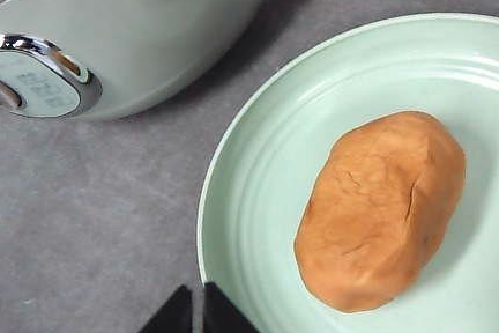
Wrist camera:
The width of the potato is 5.8 cm.
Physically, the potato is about 8.9 cm in length.
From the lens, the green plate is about 29.2 cm away.
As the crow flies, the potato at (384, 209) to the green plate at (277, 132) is 9.9 cm.
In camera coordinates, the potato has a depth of 20.5 cm.
